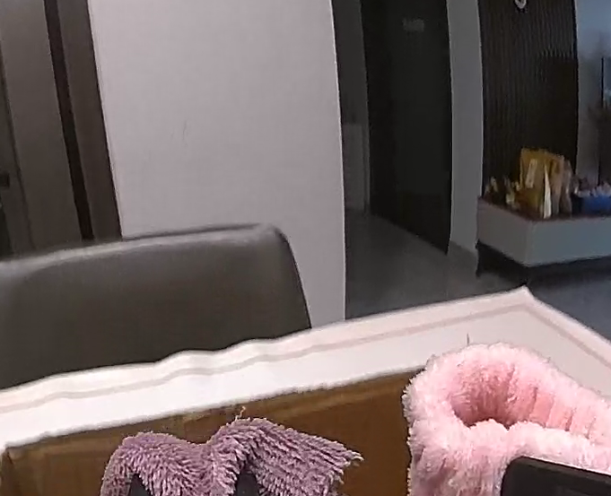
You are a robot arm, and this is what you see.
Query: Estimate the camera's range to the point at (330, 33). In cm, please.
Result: 134.6 cm
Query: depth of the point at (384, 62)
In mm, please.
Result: 3307 mm
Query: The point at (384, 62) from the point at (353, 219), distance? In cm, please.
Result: 103.6 cm
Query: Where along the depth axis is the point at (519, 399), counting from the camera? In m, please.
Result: 0.153 m
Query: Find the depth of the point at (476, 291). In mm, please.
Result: 2488 mm
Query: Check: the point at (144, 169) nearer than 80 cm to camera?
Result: no
